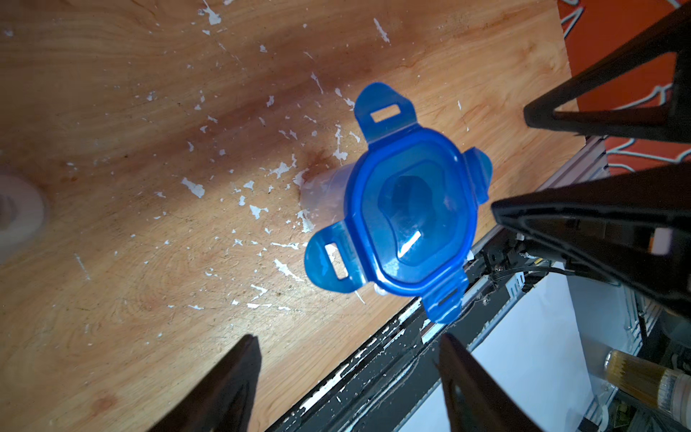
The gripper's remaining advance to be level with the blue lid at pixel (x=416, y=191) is 2.1 inches.
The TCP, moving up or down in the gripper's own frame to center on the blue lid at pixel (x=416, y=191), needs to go 1.5 inches up.
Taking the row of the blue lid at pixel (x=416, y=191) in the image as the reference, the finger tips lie below it.
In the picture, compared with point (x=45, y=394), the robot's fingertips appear higher.
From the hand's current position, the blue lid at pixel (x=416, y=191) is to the right.
